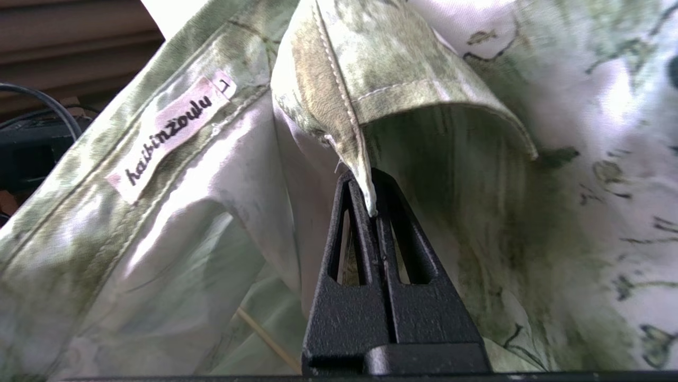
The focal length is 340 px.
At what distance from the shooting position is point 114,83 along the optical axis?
1.403m

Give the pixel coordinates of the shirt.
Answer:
(371, 79)

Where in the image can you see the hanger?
(264, 337)

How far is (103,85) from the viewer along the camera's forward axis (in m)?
1.375

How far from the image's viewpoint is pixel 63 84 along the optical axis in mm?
1293

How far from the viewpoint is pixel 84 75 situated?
132.7 cm
